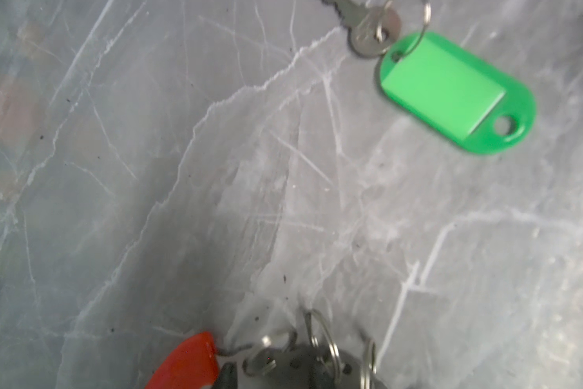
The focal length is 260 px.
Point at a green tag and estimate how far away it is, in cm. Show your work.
Position in the image: (468, 99)
Edge pixels: (386, 53), (525, 134)
Size in pixels = √((525 − 386)² + (134 − 53)²) = 161 px
Real size ≈ 4.9 cm
Distance from the camera = focal length × real size / size in pixels = 260 × 4.9 / 161 = 7.9 cm
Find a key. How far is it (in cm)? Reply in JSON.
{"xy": [361, 17], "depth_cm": 9.4}
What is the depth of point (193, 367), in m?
0.110
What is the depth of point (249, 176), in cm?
11.1
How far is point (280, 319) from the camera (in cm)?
10.6
